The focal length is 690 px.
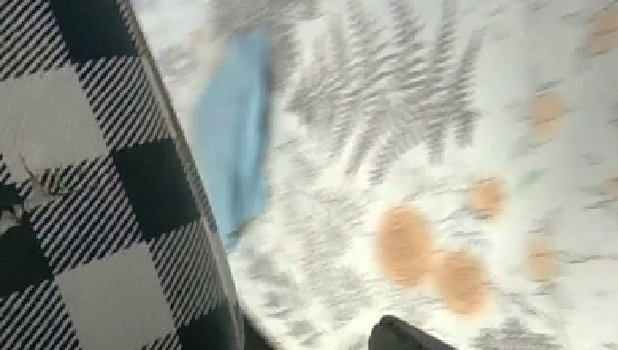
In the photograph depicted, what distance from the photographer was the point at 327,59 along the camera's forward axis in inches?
15.80

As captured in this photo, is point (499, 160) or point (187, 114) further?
point (187, 114)

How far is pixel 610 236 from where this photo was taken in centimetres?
25.6

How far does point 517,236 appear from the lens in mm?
289

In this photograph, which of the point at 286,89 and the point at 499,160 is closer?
the point at 499,160

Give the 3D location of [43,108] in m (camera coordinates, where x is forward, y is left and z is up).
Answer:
(0.104, 0.042, 0.011)

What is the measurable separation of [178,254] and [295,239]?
31.6 cm

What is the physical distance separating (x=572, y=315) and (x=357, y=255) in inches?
5.10

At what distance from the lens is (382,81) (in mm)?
360

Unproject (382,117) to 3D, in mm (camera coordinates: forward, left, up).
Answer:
(359, -35, 28)

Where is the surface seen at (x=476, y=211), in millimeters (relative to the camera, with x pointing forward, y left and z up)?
(307, -69, -16)

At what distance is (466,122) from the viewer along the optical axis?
31.3 centimetres

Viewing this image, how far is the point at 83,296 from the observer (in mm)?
103

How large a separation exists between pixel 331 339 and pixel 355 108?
13.0 cm

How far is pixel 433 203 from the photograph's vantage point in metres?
0.329

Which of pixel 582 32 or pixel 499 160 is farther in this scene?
pixel 499 160

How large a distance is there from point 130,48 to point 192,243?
35mm

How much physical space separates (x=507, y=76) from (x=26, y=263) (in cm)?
23.4

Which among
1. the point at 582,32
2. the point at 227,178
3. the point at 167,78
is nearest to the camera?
the point at 582,32

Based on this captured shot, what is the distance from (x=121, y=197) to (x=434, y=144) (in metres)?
0.236

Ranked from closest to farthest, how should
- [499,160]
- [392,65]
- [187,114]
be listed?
[499,160]
[392,65]
[187,114]

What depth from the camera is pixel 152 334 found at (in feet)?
0.357

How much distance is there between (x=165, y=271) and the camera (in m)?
0.112
